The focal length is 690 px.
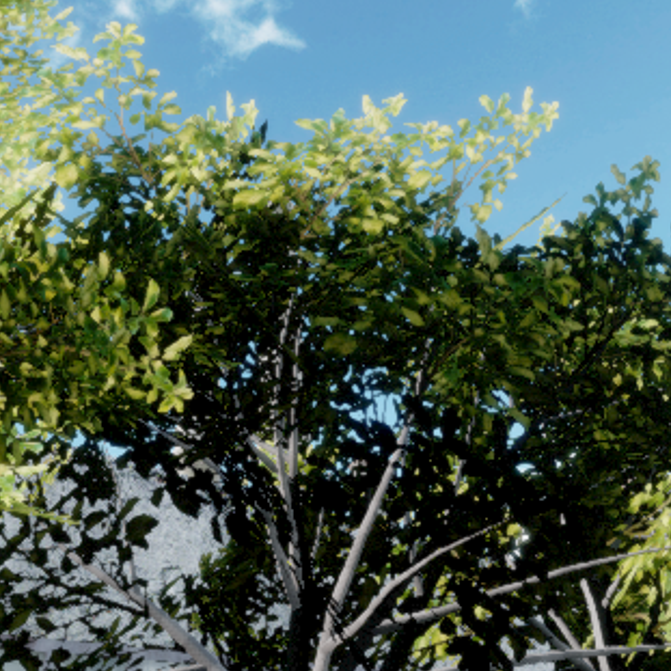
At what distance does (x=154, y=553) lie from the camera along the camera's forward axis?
12.7 metres

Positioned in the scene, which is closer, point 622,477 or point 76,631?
point 622,477

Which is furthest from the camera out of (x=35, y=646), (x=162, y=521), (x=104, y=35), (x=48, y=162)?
(x=162, y=521)

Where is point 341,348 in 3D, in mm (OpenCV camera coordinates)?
(54, 42, 5540)

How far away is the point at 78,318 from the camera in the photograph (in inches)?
144

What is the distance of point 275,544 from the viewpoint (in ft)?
21.0

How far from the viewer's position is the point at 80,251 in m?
5.20

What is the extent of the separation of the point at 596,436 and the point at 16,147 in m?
5.89

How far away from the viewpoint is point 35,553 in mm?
6474

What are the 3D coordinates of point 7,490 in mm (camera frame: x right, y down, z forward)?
(-2418, 1065, 5479)

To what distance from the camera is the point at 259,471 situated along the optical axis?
431 centimetres

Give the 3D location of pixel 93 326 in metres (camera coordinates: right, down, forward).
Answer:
(-1.24, -0.08, 3.62)

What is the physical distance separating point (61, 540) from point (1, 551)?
474 millimetres

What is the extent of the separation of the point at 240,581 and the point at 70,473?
2.21 m

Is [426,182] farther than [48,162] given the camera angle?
No

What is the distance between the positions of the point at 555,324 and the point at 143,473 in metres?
4.63

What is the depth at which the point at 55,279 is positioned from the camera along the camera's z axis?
3667 millimetres

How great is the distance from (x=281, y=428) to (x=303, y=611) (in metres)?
1.82

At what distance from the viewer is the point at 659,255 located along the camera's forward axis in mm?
5734

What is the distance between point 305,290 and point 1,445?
2522mm

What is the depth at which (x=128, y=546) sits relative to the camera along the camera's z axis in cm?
669

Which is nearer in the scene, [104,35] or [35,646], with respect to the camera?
[104,35]

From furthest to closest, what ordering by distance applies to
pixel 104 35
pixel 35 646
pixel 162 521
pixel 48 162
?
pixel 162 521, pixel 35 646, pixel 48 162, pixel 104 35
